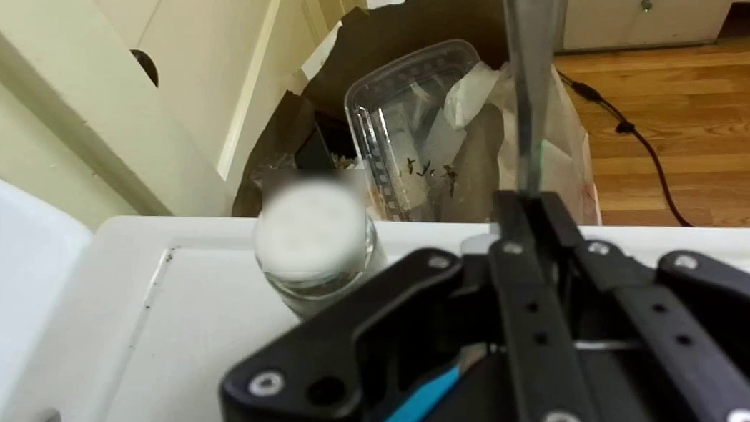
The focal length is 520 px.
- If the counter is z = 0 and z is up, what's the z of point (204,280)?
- Its height is 0.000 metres.
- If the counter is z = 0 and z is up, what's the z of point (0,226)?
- Its height is 0.035 metres.
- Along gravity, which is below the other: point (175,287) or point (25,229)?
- Point (175,287) is lower.
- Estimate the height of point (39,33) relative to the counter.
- It's 0.042 metres up.
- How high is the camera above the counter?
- The camera is at 0.242 metres.
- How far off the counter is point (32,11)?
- Its height is 0.053 metres.
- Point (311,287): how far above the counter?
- It's 0.085 metres up.
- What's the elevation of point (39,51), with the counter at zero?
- Its height is 0.035 metres.
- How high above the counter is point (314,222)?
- Its height is 0.090 metres.
